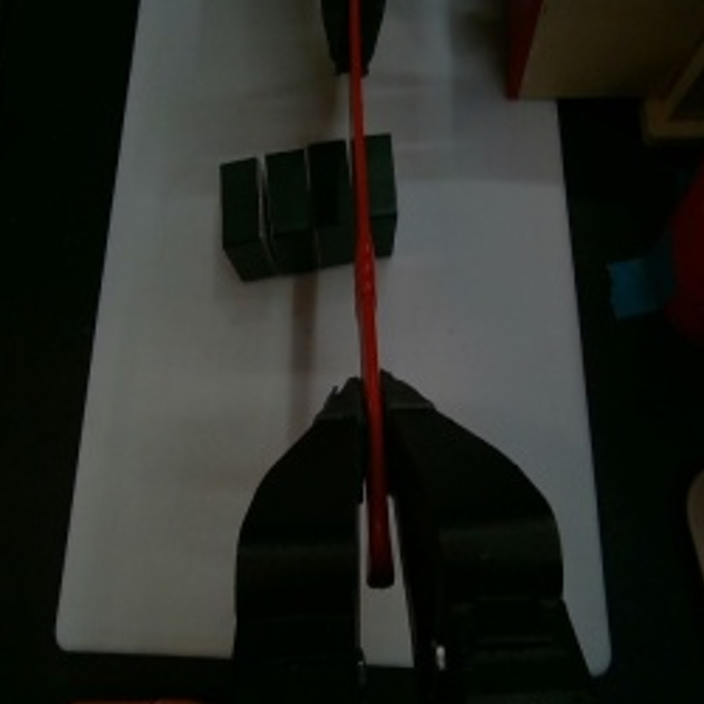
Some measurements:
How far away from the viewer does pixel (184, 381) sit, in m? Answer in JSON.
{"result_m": 0.237}
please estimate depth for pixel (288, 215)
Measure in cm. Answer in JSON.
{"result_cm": 21.2}
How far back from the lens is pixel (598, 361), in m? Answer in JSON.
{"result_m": 0.227}
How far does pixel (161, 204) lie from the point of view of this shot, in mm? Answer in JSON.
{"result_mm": 257}
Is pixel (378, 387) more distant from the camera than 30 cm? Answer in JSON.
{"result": false}
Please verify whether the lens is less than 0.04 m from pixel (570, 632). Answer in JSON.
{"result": false}
